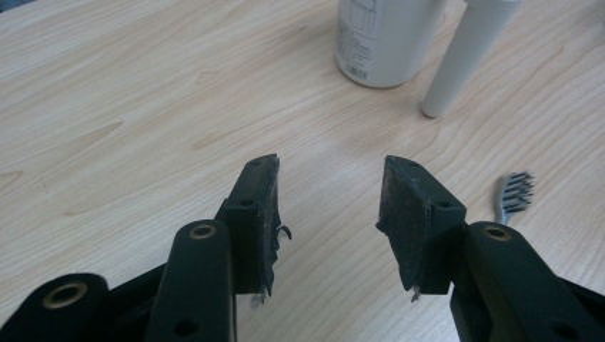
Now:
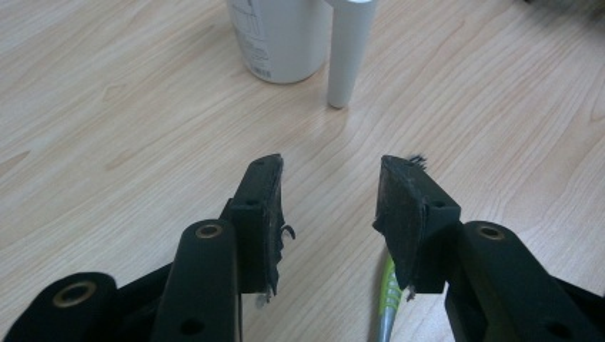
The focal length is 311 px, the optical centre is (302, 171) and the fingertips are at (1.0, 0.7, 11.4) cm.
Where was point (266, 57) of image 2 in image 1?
[369, 57]
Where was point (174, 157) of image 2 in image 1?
[262, 144]
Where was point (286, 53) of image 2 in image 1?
[391, 54]
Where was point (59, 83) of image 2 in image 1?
[156, 63]
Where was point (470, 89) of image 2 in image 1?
[572, 114]
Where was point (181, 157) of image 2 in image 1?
[270, 145]
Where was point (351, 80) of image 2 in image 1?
[453, 91]
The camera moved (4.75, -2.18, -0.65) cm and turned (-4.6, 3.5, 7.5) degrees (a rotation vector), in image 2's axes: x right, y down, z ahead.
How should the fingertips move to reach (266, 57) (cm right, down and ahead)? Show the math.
In image 1: (369, 57)
Lens distortion: small
Without the rotation = (369, 57) rotated by (4.6, -3.5, -7.5) degrees = (334, 22)
Shift in x = 334 - 266 = 68 px
Pixels from centre = 334 - 302 = 32 px
Depth = (focal length * move right - pixels from centre * move ahead) / shift = (311 * 4.75 - 32 * (-0.65)) / 68 = (1477.25 - (-20.8)) / 68 = 1498.05 / 68 = 22.0 cm
Right of the camera = (x - centre x) * depth / focal length = (266 - 302) * 22.0 / 311 = -2.5 cm
Down from the camera = (y - centre y) * depth / focal length = (57 - 171) * 22.0 / 311 = -8.1 cm
From the fingertips = (right, down, depth) - fingertips = (-2.5, -8.1, 22.0) - (1.0, 0.7, 11.4) = (-3.5, -8.8, 10.6) cm
If I closed now, would that point be between the fingertips? no
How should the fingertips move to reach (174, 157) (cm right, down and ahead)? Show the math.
In image 1: (262, 144)
Lens distortion: small
Without the rotation = (262, 144) rotated by (4.6, -3.5, -7.5) degrees = (237, 125)
Shift in x = 237 - 174 = 63 px
Pixels from centre = 237 - 302 = -65 px
Depth = (focal length * move right - pixels from centre * move ahead) / shift = (311 * 4.75 - (-65) * (-0.65)) / 63 = (1477.25 - 42.25) / 63 = 1435 / 63 = 22.8 cm
Right of the camera = (x - centre x) * depth / focal length = (174 - 302) * 22.8 / 311 = -9.4 cm
Down from the camera = (y - centre y) * depth / focal length = (157 - 171) * 22.8 / 311 = -1.0 cm
From the fingertips = (right, down, depth) - fingertips = (-9.4, -1.0, 22.8) - (1.0, 0.7, 11.4) = (-10.4, -1.7, 11.4) cm
If I closed now, would that point be between the fingertips? no
